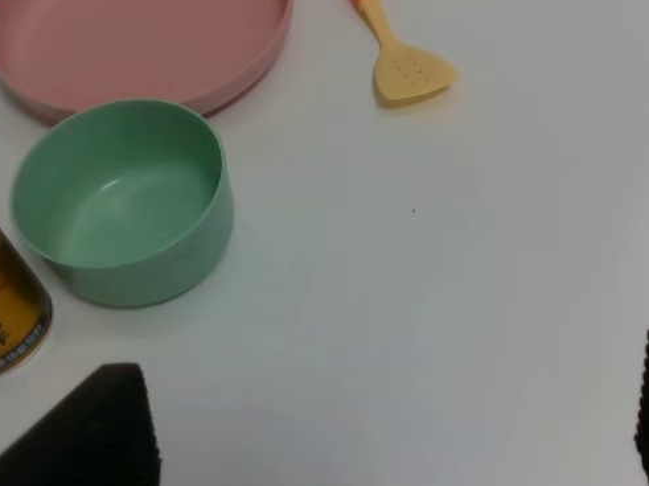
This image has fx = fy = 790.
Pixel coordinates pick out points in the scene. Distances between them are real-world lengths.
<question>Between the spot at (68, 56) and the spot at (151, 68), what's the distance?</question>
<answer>6.3cm</answer>
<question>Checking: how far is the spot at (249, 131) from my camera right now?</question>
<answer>50.8cm</answer>
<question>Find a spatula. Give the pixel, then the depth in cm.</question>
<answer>(383, 21), 55.4cm</answer>
